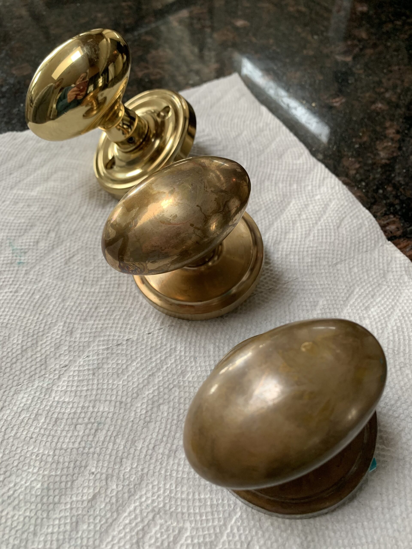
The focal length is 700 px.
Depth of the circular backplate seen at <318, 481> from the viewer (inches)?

9.2 inches

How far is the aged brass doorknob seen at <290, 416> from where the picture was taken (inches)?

7.9 inches

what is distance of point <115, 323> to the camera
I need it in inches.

11.1 inches

